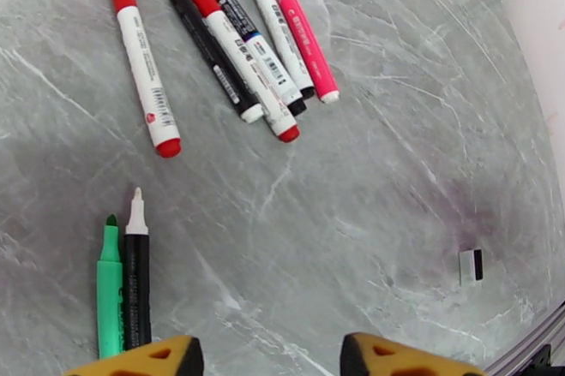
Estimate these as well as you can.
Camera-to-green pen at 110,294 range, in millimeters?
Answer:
~165 millimetres
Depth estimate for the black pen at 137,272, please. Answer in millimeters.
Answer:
~175 millimetres
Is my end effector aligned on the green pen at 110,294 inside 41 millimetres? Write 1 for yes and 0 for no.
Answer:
0
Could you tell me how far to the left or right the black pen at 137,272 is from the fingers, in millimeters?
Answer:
75 millimetres left
